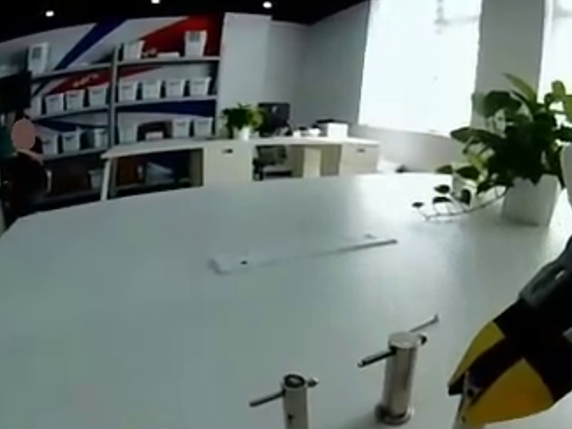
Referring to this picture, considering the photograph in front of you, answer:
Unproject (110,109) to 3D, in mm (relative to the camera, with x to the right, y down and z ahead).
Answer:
(-2347, -1421, 4399)

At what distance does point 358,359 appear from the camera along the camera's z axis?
0.291m

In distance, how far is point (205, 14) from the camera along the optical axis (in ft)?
15.955

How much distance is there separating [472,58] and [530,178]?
2.814m

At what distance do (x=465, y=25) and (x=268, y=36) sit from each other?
10.361 feet

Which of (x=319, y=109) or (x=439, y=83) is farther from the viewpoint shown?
(x=319, y=109)

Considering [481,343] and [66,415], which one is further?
[66,415]

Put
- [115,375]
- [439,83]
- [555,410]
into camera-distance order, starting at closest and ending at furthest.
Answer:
[555,410]
[115,375]
[439,83]

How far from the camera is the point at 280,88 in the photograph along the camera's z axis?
18.163ft

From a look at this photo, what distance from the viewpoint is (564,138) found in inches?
25.34

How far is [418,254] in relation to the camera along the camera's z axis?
0.533 m

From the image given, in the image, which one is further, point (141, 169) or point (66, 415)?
point (141, 169)

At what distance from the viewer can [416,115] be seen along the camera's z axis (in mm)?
3619

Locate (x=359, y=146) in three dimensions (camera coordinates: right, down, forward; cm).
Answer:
(67.5, -64.8, 344.7)

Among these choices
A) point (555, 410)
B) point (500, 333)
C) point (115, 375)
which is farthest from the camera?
point (115, 375)

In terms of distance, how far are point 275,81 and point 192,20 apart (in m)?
1.626

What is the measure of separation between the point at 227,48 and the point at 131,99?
1.529m

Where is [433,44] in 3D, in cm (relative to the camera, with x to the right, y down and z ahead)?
(137.4, -178.2, 330.7)

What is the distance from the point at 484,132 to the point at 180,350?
740 mm

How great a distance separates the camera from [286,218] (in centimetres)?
71.5

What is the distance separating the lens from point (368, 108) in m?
4.346

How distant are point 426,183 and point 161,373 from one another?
1.092 m

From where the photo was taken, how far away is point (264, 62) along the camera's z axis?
530.2 cm
